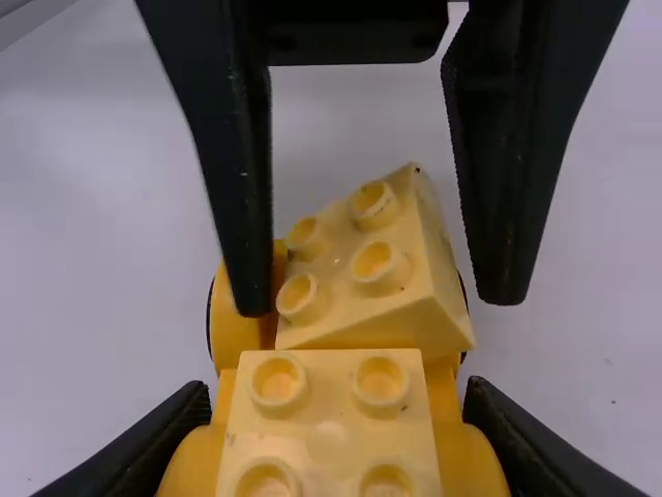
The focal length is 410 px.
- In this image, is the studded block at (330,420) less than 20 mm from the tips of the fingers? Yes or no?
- no
